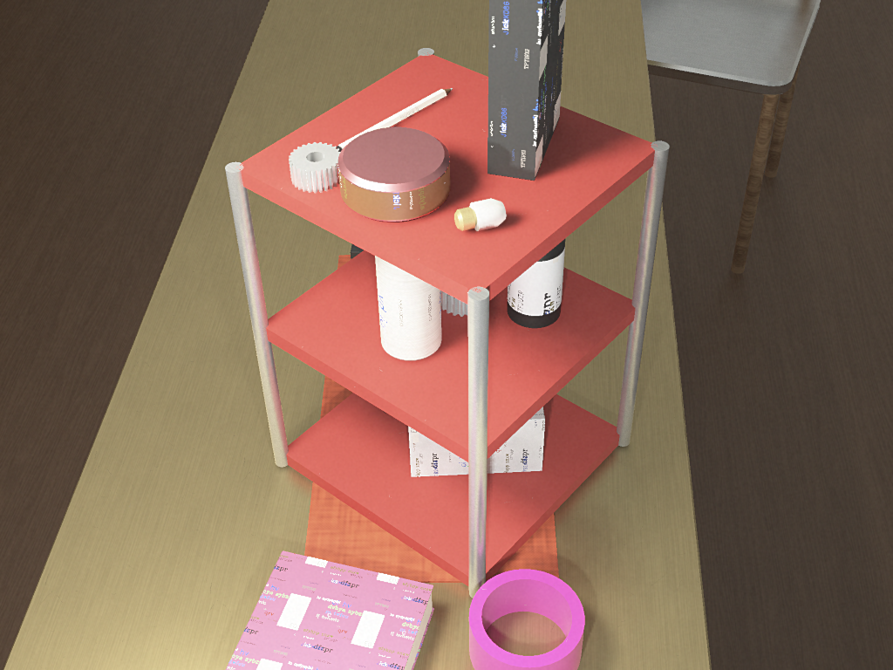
> Need depth of the gear located at (315,167) from the camera. Round it. Reply in plain English.
The gear located at (315,167) sits about 90 centimeters away.
> Need depth of the can located at (394,174) from the camera. Round it. Reply in plain English.
The can located at (394,174) sits about 87 centimeters away.
> Need depth of the plug located at (480,215) from the camera. Round it. Reply in plain English.
The plug located at (480,215) sits about 86 centimeters away.
> Need depth of pixel (412,102) from the camera. Round it. Reply in plain English.
Pixel (412,102) sits about 101 centimeters away.
> Need depth of pixel (282,637) from the camera. Round it. Reply in plain English.
Pixel (282,637) sits about 99 centimeters away.
> Need depth of pixel (291,497) from the camera. Round it. Reply in plain English.
Pixel (291,497) sits about 114 centimeters away.
> Tell me how far it is between the plug located at (480,215) and the gear located at (315,167). Round it. Reply in plain English.
That's roughly 14 centimeters.
